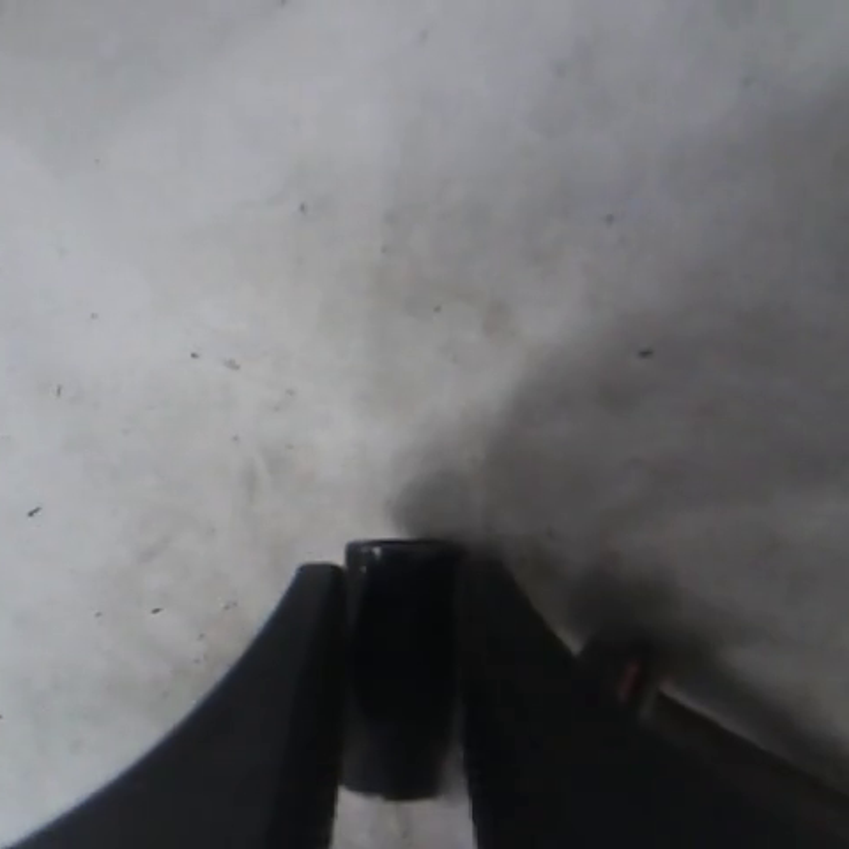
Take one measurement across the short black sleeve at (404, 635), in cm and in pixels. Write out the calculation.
True span ≈ 3.3 cm
Endpoints: (401, 800), (406, 540)
Span in pixels = √((406 − 401)² + (800 − 540)²) = 260 px
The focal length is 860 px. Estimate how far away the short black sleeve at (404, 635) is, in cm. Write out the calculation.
Depth = focal length × true span ÷ span in pixels = 860 × 3.3 ÷ 260 = 10.9 cm
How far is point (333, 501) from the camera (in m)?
0.143
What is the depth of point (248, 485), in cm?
15.2
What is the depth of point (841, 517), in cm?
10.1
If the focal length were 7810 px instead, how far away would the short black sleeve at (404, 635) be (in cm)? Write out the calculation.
Depth = focal length × true span ÷ span in pixels = 7810 × 3.3 ÷ 260 = 99.1 cm
